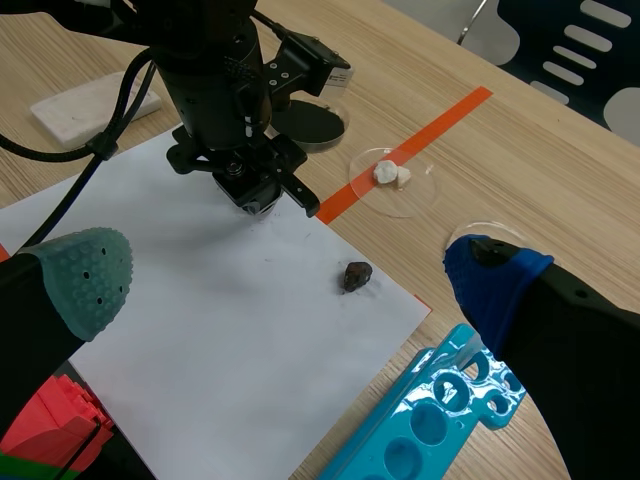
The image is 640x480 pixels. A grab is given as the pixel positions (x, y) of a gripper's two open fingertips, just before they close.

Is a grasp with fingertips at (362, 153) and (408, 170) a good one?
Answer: No

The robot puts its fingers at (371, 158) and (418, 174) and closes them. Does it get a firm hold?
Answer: No

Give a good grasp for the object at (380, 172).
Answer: [[367, 166], [415, 184]]

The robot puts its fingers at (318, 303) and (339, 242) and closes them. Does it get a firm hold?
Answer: No

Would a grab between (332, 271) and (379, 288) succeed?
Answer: Yes

